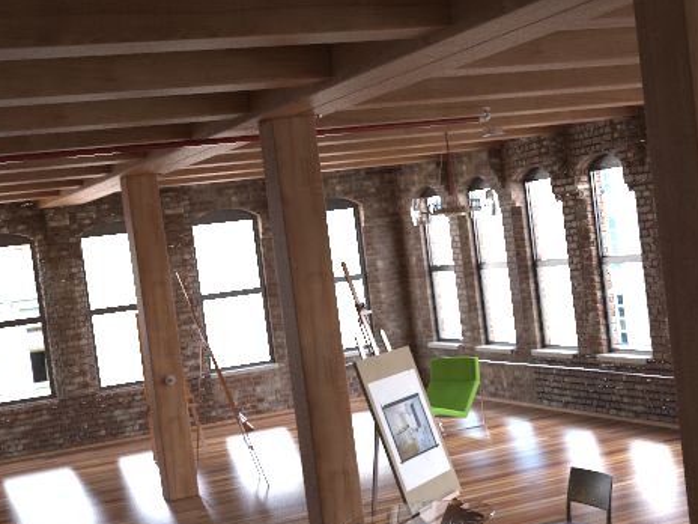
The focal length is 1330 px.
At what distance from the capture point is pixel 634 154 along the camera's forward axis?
12972 mm

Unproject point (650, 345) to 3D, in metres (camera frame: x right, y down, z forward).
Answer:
(3.12, 0.86, 13.60)

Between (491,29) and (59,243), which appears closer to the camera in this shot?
(491,29)

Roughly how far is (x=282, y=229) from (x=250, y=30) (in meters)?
3.26

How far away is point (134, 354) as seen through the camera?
17.7m

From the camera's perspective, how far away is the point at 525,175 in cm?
1560

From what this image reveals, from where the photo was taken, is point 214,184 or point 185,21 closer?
point 185,21

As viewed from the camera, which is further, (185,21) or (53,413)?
(53,413)

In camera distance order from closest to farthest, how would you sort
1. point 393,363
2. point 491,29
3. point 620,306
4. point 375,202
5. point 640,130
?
1. point 491,29
2. point 393,363
3. point 640,130
4. point 620,306
5. point 375,202

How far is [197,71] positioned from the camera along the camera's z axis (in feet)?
22.5

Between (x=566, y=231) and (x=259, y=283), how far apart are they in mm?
5223

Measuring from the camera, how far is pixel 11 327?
17119 mm

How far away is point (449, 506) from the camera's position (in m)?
6.44

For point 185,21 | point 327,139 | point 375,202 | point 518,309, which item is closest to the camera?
point 185,21

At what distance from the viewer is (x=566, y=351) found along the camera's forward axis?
15.0 metres

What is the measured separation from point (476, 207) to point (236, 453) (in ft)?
15.7

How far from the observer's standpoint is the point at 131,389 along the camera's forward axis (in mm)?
17465

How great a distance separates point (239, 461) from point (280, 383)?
3711 millimetres

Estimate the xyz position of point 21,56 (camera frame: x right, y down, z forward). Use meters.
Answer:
(-1.26, -0.79, 5.31)

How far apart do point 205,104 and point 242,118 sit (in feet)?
1.17

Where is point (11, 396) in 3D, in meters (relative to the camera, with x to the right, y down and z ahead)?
(-4.24, 1.71, 17.09)

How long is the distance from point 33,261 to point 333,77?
1090 centimetres

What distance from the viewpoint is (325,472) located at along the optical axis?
8595 mm
